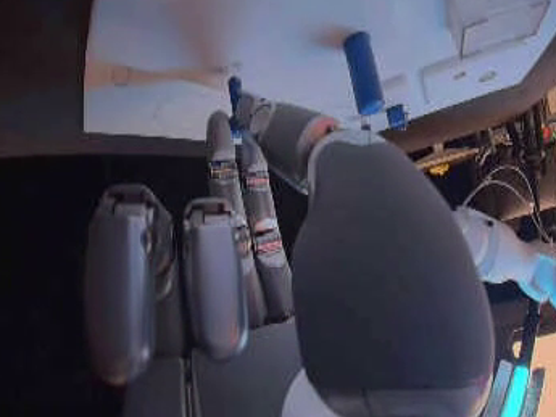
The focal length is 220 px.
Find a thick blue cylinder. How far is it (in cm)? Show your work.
Location: (363, 66)
Edge pixels: (355, 33), (372, 113)
Size in pixels = √((372 − 355)² + (113 − 33)²) = 82 px
True size ≈ 4.4 cm
Distance = focal length × true size / size in pixels = 220 × 4.4 / 82 = 11.8 cm
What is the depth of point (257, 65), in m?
0.141
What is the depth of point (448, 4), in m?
0.102
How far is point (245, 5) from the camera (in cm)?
9.3
